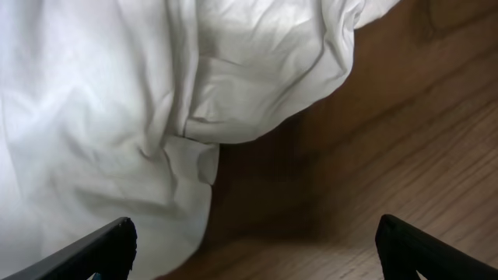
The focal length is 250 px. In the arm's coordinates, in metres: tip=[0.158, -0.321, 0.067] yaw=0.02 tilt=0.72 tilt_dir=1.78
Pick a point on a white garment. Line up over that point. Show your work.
White garment: pixel (141, 78)
Where the gripper would land: (268, 218)
Error right in the picture ≈ -0.081 m
Error up in the picture ≈ 0.091 m
Picture right, in the arm's axes = (cos(yaw), sin(yaw)) = (cos(0.02), sin(0.02)) = (1.000, 0.020)
Picture up, in the arm's axes = (-sin(yaw), cos(yaw)) = (-0.020, 1.000)
Move = error right × picture right + error up × picture up = -0.081 × (1.000, 0.020) + 0.091 × (-0.020, 1.000) = (-0.083, 0.089) m
New position = tip + move = (0.158, -0.321) + (-0.083, 0.089) = (0.075, -0.232) m
Length of the move = √((-0.083)² + 0.089²) = 0.122 m
Lined up to begin with (within 0.02 m)? 0.122 ≥ 0.02, so no
